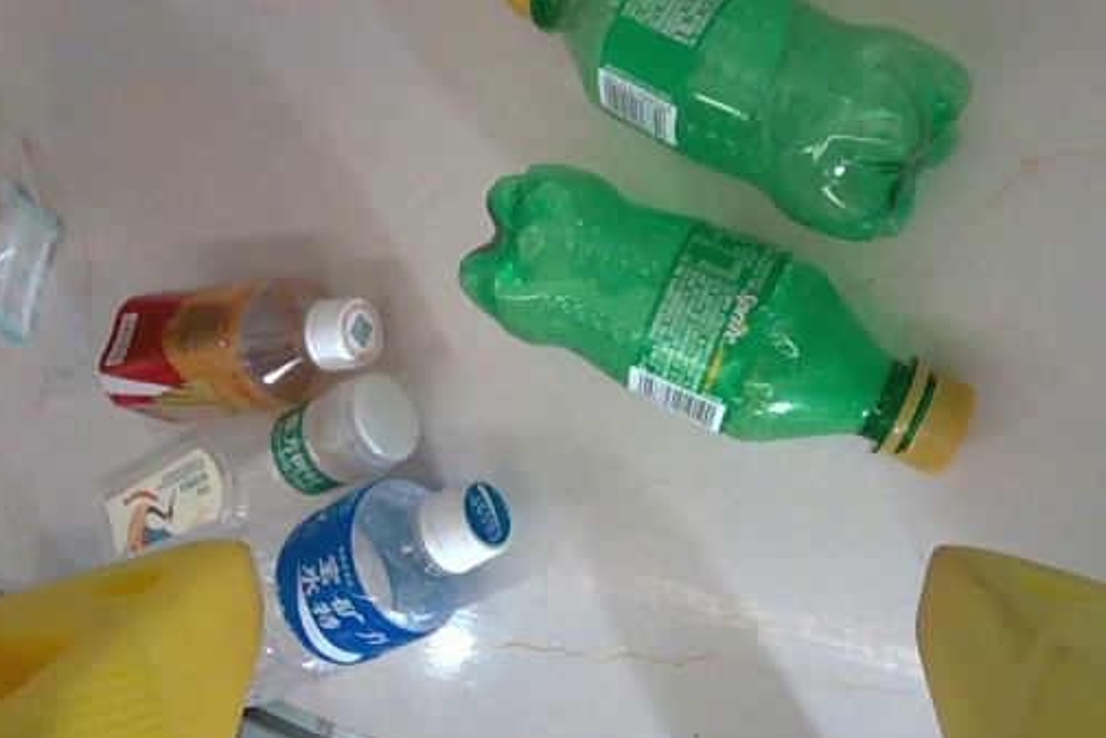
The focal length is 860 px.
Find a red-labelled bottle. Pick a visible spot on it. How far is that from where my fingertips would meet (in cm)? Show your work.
Where the fingertips would meet: at (590, 585), depth ≈ 9.4 cm
Red-labelled bottle: at (211, 344), depth ≈ 35.9 cm
Forward = object depth - fingertip depth = 35.9 - 9.4 = 26.5 cm
Right of the fingertips ≈ -15.5 cm
Down from the fingertips ≈ -0.6 cm
Straight-line distance = √(forward² + right² + down²) = √(26.5² + (-15.5)² + (-0.6)²) = 30.7 cm
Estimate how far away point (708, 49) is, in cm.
24.7
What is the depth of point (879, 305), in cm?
28.2
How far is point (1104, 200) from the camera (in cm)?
24.9
